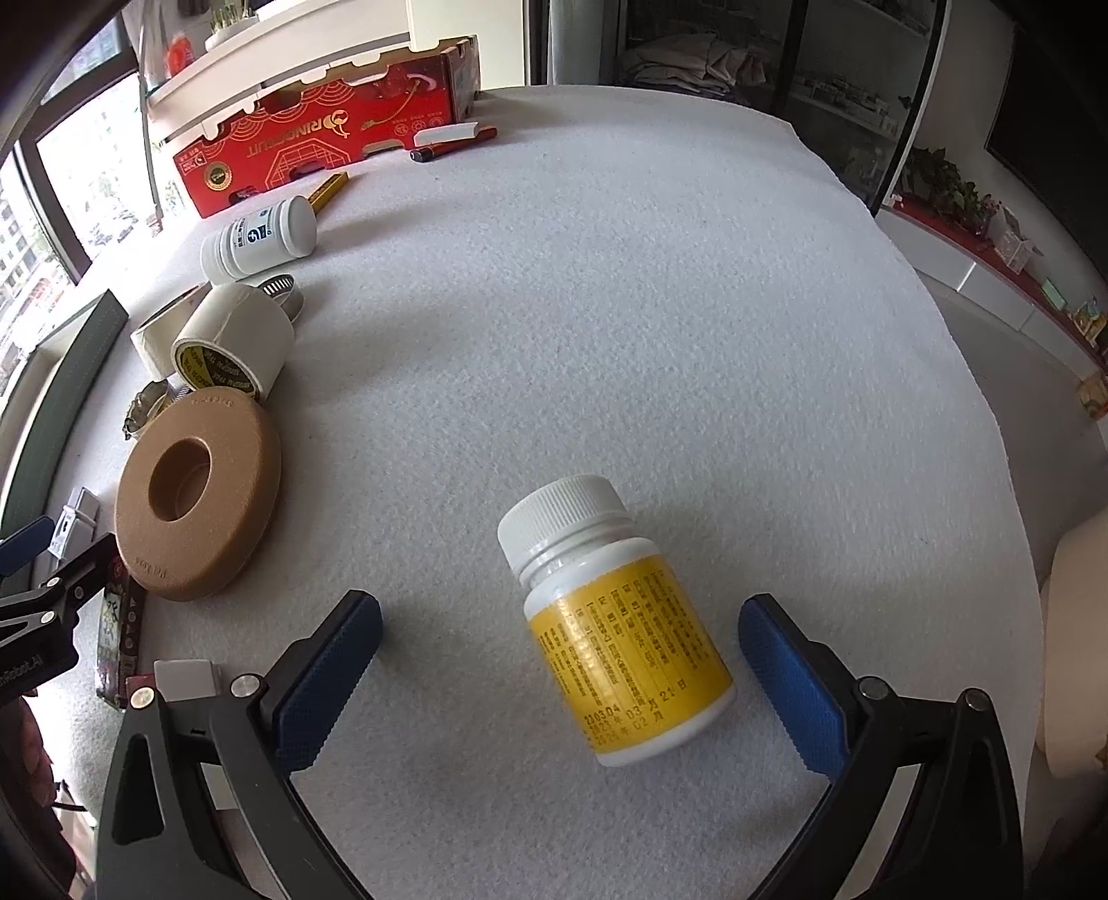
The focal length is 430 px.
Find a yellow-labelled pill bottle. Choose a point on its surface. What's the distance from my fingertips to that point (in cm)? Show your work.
Where the fingertips would meet: pixel (562, 591), depth ≈ 12.9 cm
Yellow-labelled pill bottle: pixel (615, 623), depth ≈ 7.6 cm
Ahead = object depth − fingertip depth = 7.6 − 12.9 = -5.3 cm
Right of the fingertips ≈ 1.0 cm
Down from the fingertips ≈ -0.8 cm
Distance = √(ahead² + right² + down²) = √((-5.3)² + 1.0² + (-0.8)²) = 5.5 cm
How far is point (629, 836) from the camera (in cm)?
8.1
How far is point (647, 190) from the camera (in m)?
0.22
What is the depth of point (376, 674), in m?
0.10
